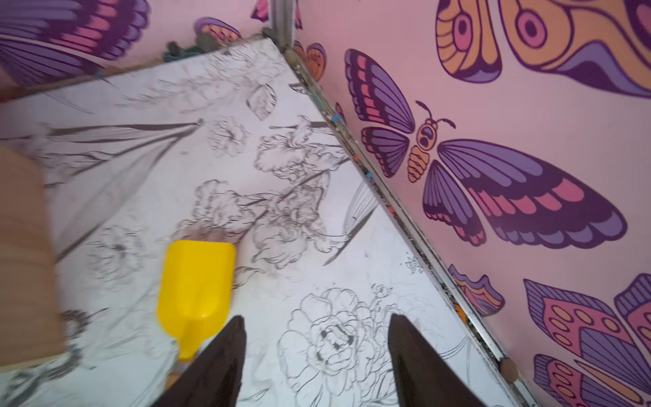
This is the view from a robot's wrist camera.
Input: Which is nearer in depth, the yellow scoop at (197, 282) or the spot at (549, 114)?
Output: spot at (549, 114)
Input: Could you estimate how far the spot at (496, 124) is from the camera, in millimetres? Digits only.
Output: 206
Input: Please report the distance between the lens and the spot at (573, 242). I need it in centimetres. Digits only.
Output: 19.2
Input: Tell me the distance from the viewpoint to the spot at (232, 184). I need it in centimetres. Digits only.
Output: 29.1
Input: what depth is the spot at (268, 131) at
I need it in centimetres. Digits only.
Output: 32.9
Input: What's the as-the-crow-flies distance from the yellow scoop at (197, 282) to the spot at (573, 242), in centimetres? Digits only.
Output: 34.3
